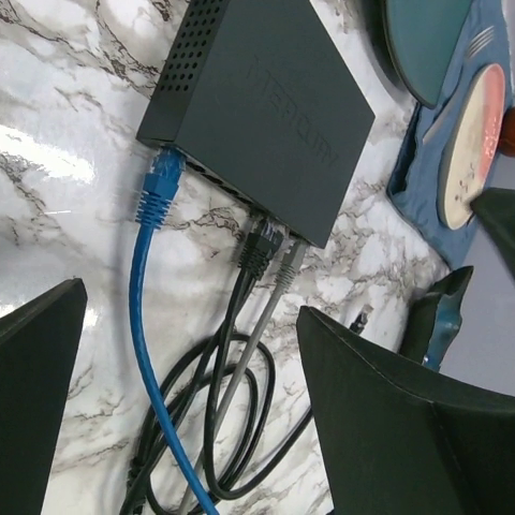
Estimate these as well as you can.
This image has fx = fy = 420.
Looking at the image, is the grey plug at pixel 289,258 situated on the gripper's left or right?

Right.

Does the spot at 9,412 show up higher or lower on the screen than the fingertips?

Lower.

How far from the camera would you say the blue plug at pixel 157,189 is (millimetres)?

176 mm.

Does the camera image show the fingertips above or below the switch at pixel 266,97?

Below.

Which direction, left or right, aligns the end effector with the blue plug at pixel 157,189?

Left.

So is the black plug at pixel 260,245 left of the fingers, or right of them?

Right.

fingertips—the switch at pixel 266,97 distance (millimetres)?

116 mm.

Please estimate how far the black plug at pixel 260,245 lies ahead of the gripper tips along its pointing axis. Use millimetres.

83 mm.

